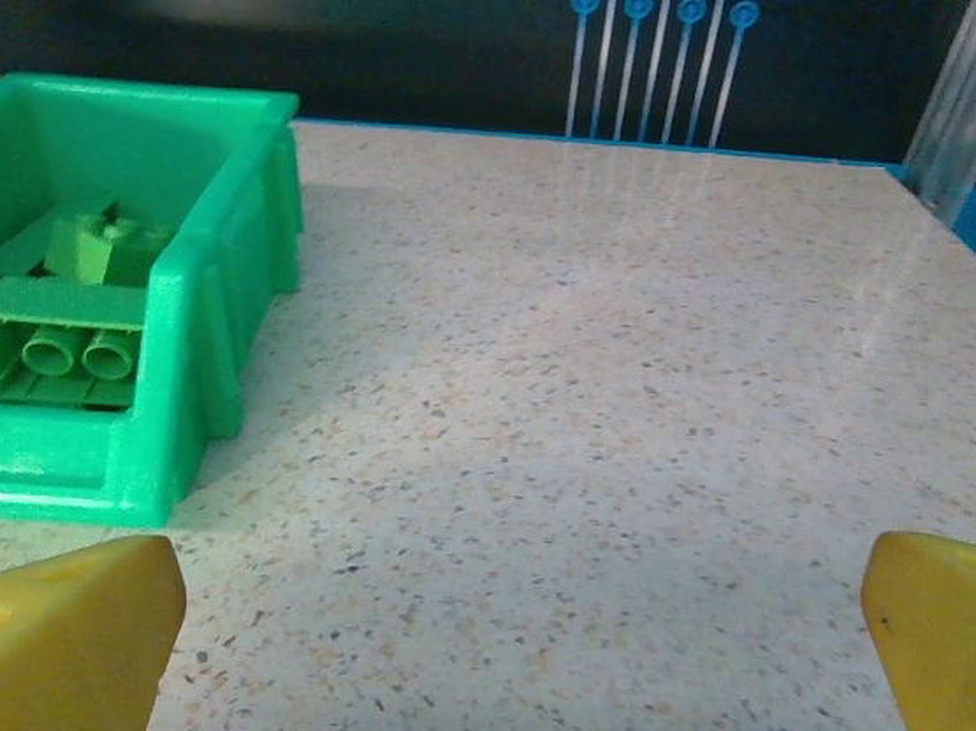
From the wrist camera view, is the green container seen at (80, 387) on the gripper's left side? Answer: Yep.
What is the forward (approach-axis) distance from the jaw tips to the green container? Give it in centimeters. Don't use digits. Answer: Eleven centimetres.
